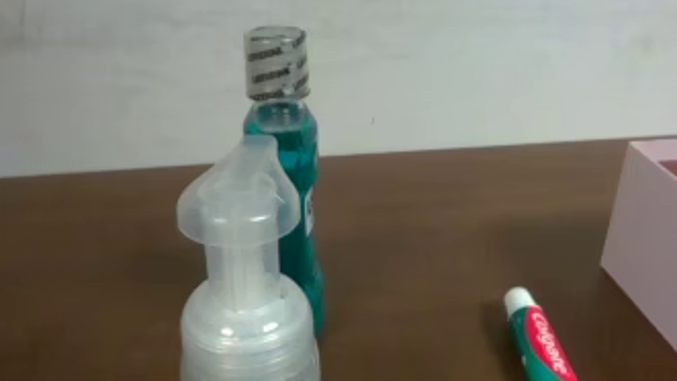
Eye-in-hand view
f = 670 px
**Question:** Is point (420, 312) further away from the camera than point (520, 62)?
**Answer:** No.

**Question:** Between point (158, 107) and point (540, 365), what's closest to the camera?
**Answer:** point (540, 365)

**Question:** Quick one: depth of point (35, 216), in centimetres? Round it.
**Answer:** 53

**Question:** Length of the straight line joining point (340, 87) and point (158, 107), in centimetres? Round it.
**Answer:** 16

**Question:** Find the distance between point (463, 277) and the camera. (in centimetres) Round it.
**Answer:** 45

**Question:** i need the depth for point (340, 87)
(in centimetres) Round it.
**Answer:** 62

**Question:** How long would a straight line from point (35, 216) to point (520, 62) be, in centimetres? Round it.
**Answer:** 45

